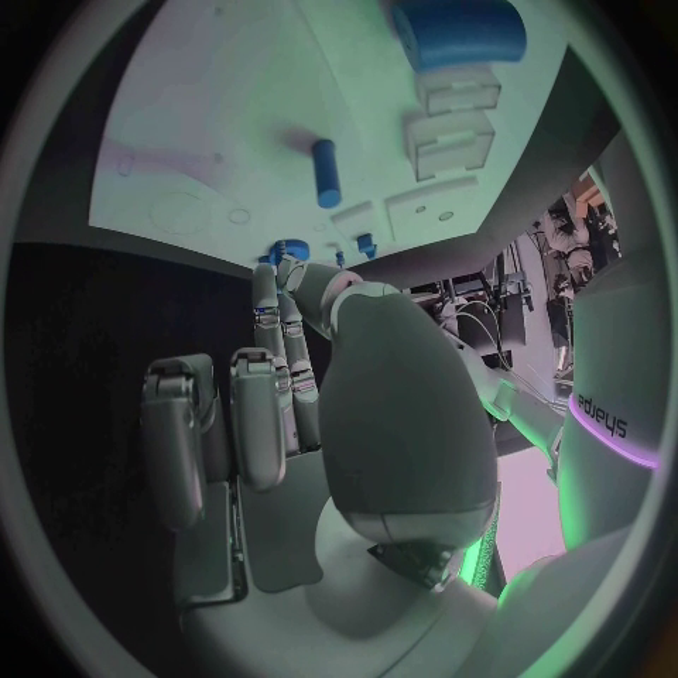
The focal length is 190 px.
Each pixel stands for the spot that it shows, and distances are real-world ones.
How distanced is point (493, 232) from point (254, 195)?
43.9 centimetres

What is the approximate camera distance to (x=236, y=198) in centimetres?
14.1

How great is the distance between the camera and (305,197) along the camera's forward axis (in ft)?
0.558

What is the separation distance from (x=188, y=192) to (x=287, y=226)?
0.116 metres

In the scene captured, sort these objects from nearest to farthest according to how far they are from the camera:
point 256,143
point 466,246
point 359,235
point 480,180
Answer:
1. point 256,143
2. point 480,180
3. point 359,235
4. point 466,246

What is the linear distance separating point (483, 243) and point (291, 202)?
435 millimetres

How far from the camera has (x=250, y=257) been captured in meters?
0.259

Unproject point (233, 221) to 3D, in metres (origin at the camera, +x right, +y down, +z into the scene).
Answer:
(-0.109, -0.103, 0.177)

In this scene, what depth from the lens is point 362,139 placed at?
0.116 meters

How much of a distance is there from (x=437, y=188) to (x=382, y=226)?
0.279ft

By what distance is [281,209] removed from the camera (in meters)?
0.180

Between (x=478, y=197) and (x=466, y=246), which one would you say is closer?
(x=478, y=197)

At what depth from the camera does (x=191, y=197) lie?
128 mm

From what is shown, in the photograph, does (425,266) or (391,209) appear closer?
(391,209)

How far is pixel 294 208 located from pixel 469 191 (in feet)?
0.664

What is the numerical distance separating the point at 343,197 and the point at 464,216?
0.191 meters

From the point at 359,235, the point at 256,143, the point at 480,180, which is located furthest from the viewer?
the point at 359,235

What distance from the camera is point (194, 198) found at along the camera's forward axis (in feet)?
0.428

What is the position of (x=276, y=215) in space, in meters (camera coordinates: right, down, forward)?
(-0.062, -0.108, 0.187)

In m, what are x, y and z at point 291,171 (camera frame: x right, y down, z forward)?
(-0.034, -0.111, 0.133)

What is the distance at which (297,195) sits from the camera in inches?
6.42

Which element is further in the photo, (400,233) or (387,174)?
(400,233)

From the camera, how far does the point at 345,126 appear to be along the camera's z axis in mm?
104
